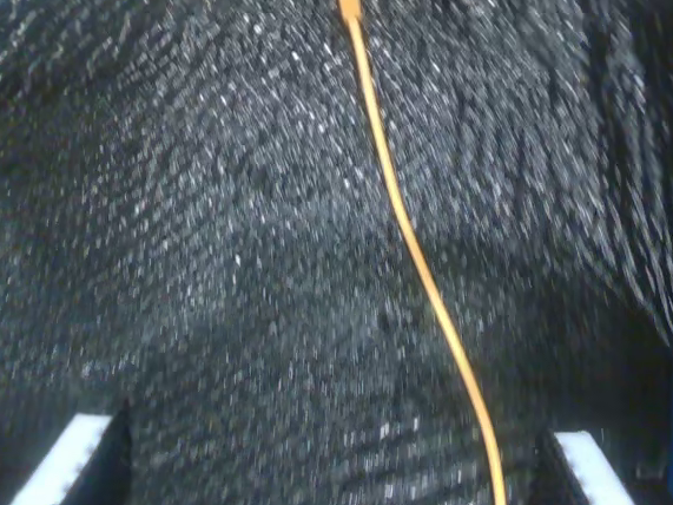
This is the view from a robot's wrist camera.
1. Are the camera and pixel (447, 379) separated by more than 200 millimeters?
yes
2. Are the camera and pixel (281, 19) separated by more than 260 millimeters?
yes
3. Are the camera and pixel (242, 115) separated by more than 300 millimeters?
yes
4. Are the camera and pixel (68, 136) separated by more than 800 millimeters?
no
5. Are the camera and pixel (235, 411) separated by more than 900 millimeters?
no
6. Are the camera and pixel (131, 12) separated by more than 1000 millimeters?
no
